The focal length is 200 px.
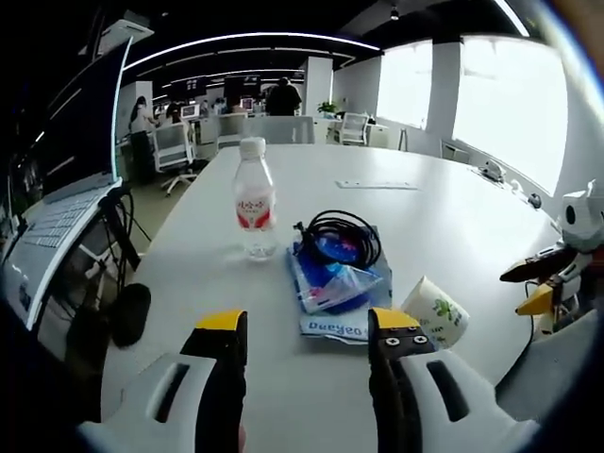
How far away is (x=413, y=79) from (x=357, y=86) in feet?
7.84

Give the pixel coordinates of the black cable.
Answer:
(342,236)

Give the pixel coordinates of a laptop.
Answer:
(66, 179)

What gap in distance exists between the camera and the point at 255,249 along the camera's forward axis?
0.28 meters

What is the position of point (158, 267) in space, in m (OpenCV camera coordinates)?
(-0.249, 0.070, 0.257)

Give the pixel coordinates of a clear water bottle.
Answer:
(255, 198)

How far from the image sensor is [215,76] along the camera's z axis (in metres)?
4.21

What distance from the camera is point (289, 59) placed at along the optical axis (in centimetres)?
446.1

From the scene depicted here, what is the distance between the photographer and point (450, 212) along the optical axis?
0.47 metres

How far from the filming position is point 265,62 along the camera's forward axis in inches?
176.51

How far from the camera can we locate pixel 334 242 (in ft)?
1.04

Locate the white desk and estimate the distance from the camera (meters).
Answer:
(425,217), 0.439 meters

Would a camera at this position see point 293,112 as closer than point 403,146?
Yes

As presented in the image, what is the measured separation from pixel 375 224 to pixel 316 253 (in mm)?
187

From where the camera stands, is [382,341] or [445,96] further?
[445,96]

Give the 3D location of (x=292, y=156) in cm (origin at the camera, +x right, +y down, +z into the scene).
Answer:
(-6.8, -29.1, 80.8)

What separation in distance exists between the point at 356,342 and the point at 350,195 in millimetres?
390

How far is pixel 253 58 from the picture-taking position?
160.22 inches

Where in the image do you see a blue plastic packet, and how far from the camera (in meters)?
(335, 283), 0.209 meters

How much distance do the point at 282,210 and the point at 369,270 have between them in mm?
227

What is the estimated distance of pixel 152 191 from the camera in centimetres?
221.5

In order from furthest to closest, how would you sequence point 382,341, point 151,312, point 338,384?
1. point 151,312
2. point 338,384
3. point 382,341
